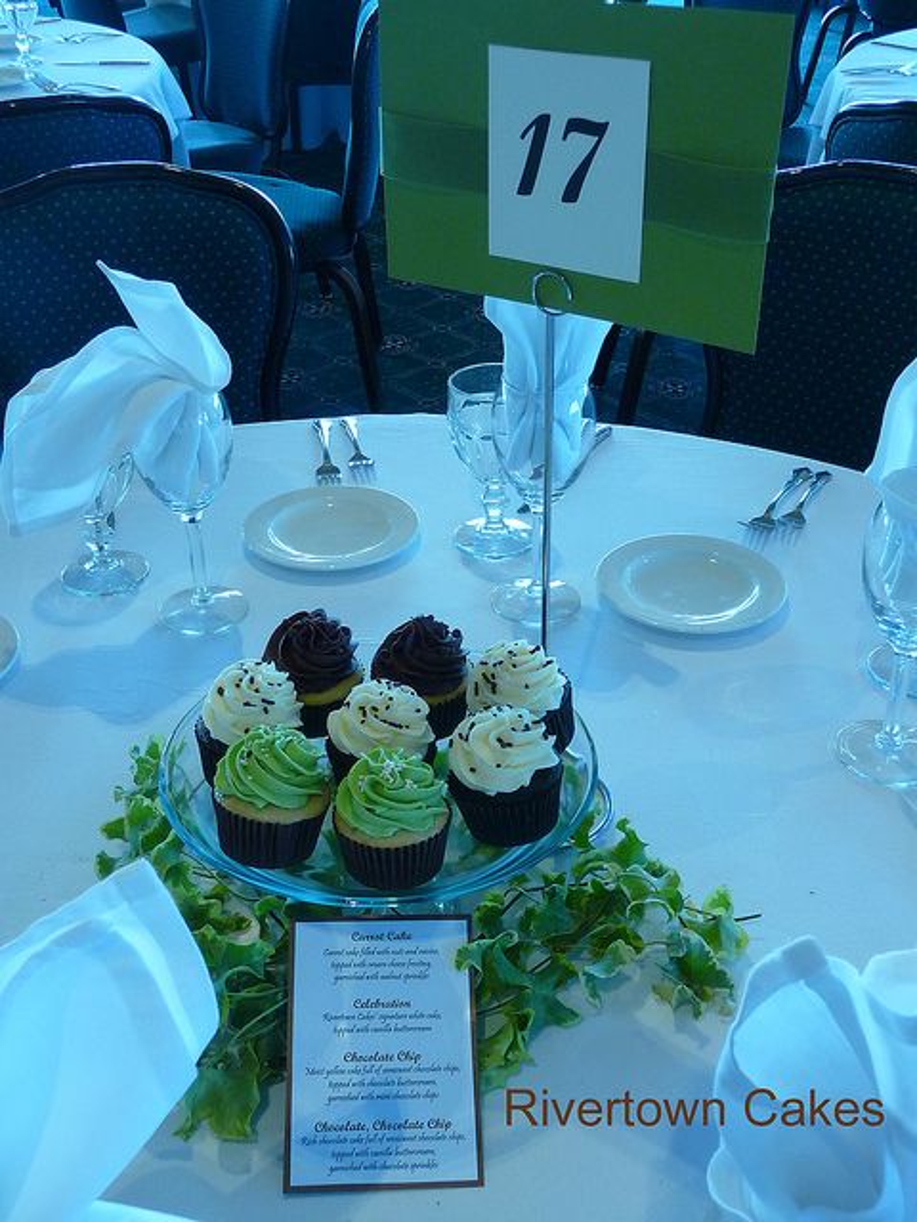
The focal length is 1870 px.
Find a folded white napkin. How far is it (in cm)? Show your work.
Location: (532, 380)
Opposite edges: (535, 306), (560, 487)
Span in pixels = √((560 − 535)² + (487 − 306)²) = 183 px
Physical span ≈ 14.5 cm
Distance from the camera = focal length × physical span ÷ span in pixels = 1870 × 14.5 ÷ 183 = 148.2 cm
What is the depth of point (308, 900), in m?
1.156
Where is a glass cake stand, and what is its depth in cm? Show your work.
Location: (327, 858)
Opposite edges: (170, 823), (602, 823)
Span in pixels = 602 − 170 = 432 px
Physical span ≈ 27.7 cm
Distance from the camera = focal length × physical span ÷ span in pixels = 1870 × 27.7 ÷ 432 = 119.9 cm
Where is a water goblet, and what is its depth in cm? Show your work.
Location: (190, 505)
Opposite edges: (197, 398), (201, 634)
Span in pixels = √((201 − 197)² + (634 − 398)²) = 236 px
Physical span ≈ 18.7 cm
Distance from the camera = focal length × physical span ÷ span in pixels = 1870 × 18.7 ÷ 236 = 148.2 cm
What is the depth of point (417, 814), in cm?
116.2
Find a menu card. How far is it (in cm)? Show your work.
Location: (381, 1056)
Opposite edges: (379, 921), (383, 1186)
Span in pixels = √((383 − 379)² + (1186 − 921)²) = 265 px
Physical span ≈ 15.7 cm
Distance from the camera = focal length × physical span ÷ span in pixels = 1870 × 15.7 ÷ 265 = 110.8 cm
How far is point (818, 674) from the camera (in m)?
1.425
